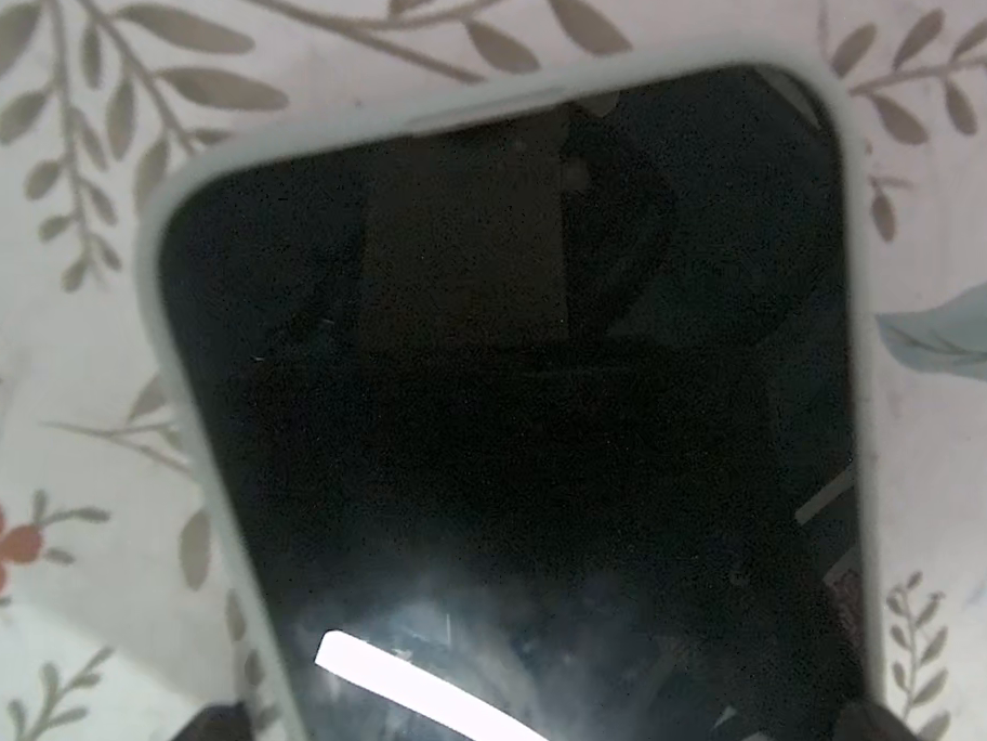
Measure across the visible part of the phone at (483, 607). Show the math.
Actual span ≈ 8.3 cm
Edges: (268, 666), (867, 503)
Span in the image = √((867 - 268)² + (666 - 503)²) = 621 px
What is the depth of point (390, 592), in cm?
9.2
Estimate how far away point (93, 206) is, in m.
0.081
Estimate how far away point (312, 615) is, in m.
0.094
